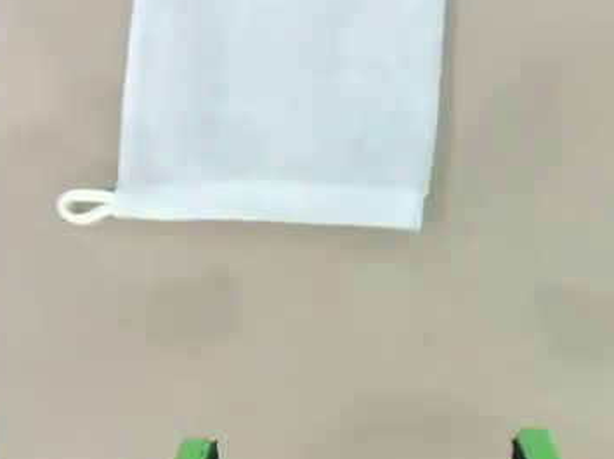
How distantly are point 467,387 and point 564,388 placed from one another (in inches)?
2.43

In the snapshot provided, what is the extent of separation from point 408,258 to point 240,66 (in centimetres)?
14.4

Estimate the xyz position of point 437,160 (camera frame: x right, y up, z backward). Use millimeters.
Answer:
(73, 40, -346)

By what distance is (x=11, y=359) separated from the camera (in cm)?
36.5

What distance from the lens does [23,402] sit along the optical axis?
36.5 cm

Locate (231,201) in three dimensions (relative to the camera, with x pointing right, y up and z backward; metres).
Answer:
(-0.042, 0.016, -0.352)

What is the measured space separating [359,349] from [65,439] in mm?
196

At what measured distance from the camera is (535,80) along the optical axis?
0.341 meters

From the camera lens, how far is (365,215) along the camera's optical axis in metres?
0.349

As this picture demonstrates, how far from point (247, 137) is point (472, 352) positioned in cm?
17.8

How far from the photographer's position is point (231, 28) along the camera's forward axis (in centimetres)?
34.6

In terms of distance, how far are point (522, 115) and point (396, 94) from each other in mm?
74

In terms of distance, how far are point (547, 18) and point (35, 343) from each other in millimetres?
366

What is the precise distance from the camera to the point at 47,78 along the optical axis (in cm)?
35.4

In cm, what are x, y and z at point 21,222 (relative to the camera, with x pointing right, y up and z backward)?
(-17.5, 0.7, -36.0)

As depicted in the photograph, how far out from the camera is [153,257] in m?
0.356

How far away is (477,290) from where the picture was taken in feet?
1.145

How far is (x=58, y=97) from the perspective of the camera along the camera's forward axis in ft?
1.163
